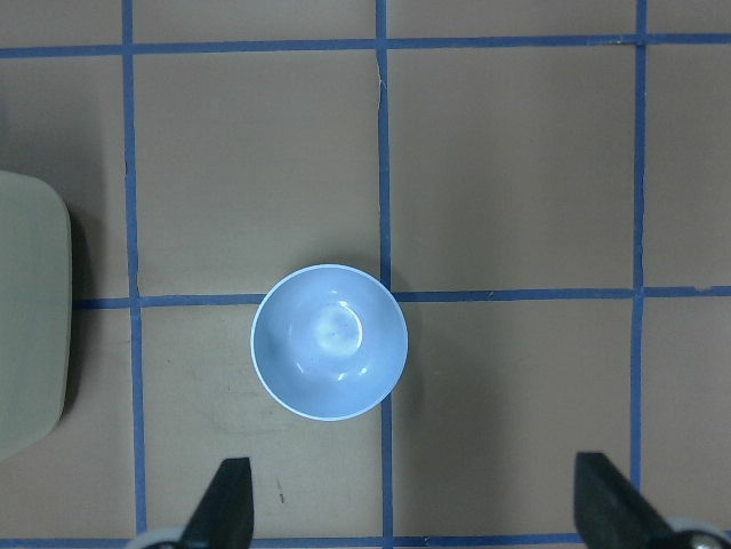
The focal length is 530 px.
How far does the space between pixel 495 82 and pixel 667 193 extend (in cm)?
19.3

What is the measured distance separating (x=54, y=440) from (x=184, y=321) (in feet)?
0.57

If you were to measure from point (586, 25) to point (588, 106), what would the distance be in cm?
7.5

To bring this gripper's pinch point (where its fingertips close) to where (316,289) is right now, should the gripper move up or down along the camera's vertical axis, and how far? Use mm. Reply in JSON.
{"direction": "up", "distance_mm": 45}

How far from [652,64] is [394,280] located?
31.5cm

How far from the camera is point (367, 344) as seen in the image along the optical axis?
0.50 m

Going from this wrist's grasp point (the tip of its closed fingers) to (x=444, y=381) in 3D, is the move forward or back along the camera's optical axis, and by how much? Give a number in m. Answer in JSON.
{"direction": "forward", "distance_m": 0.350}

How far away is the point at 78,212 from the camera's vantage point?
0.50m

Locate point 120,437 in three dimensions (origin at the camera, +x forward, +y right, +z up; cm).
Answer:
(51.2, -24.0, -15.5)

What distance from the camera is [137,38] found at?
1.625ft

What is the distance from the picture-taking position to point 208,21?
494 mm

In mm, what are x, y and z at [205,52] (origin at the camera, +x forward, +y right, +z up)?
(496, -153, 210)

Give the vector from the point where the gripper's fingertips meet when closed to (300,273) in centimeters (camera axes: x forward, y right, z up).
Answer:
(29.7, -7.1, 6.0)

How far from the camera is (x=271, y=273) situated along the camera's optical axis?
507 mm

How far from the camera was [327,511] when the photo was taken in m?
0.52

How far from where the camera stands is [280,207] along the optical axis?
0.50 metres

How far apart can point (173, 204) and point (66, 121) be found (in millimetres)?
126

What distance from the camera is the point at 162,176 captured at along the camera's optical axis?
1.643 feet

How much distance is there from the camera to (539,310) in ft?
1.65

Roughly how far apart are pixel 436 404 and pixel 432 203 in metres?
0.19

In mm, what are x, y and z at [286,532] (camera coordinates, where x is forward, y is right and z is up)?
(516, -80, -249)

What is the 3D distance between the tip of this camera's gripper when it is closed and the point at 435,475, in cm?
38.2
